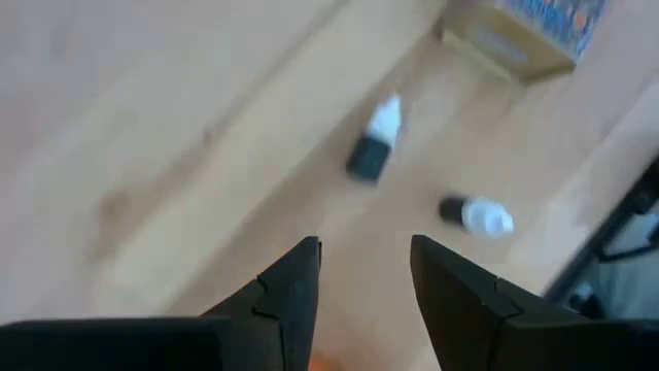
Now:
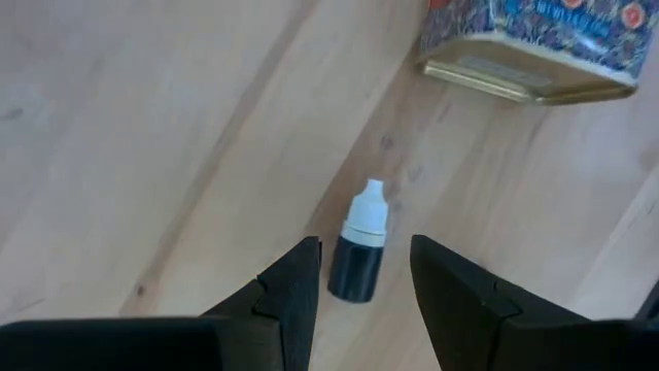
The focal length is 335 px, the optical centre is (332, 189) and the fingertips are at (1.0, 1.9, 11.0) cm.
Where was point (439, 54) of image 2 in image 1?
[457, 20]
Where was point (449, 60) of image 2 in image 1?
[462, 33]
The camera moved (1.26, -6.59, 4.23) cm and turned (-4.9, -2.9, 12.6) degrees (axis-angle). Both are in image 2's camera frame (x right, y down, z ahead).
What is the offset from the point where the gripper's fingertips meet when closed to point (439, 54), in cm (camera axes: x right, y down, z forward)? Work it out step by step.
Same point in image 1: (457, 20)
Lens distortion: small
Corrected for the turn = (457, 20) rotated by (4.9, 2.9, -12.6) degrees = (437, -48)
Disparity in y = -48 - 54 = -102 px
Pixels from centre = -48 - 189 = -237 px
Depth = (focal length × move down - pixels from centre × move ahead) / disparity = (335 × (-6.59) - (-237) × 4.23) / (-102) = (-2207.65 - (-1002.51)) / (-102) = -1205.14 / (-102) = 11.8 cm
Right of the camera = (x - centre x) × depth / focal length = (439 - 332) × 11.8 / 335 = 3.8 cm
Down from the camera = (y - centre y) × depth / focal length = (54 - 189) × 11.8 / 335 = -4.8 cm
Offset = (right, down, depth) - fingertips = (3.8, -4.8, 11.8) - (1.0, 1.9, 11.0) = (2.8, -6.7, 0.8) cm
Is that point where the fingertips would close? no
